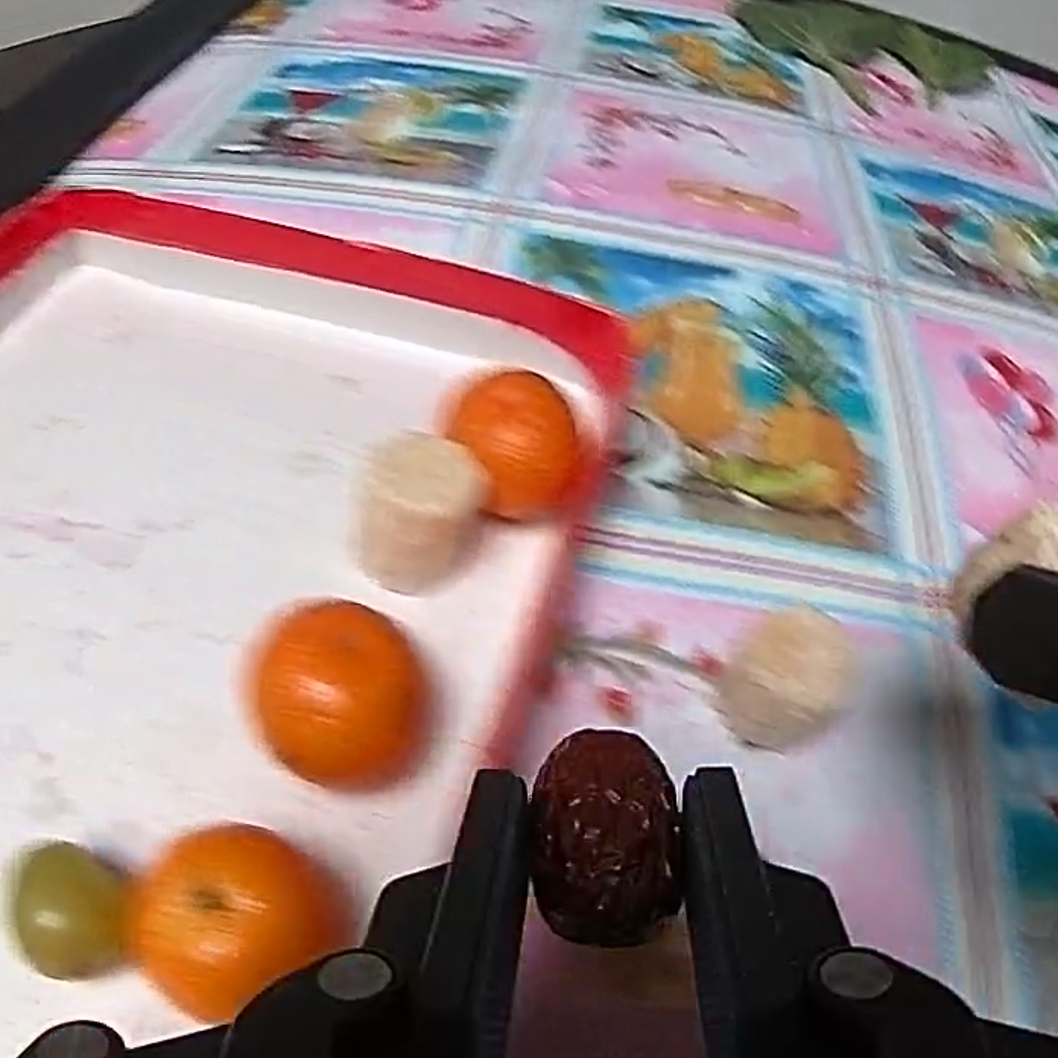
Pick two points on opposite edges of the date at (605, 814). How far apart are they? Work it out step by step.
Actual span ≈ 3.0 cm
Opposite edges: (605, 728), (605, 949)
Span in pixels = 949 - 728 = 221 px
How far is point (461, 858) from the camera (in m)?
0.100
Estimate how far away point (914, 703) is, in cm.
22.4
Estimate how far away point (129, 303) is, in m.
0.267
